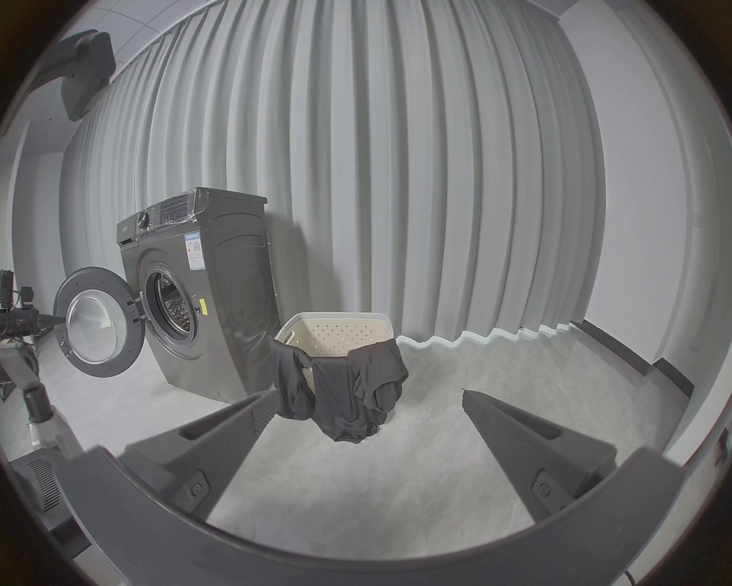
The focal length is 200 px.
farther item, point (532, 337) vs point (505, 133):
point (532, 337)
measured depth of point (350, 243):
98.9 cm
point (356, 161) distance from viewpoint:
83.6 cm
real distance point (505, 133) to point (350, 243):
104.8 cm
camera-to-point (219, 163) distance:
85.6 cm
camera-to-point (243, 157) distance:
83.3 cm
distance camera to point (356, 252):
98.6 cm
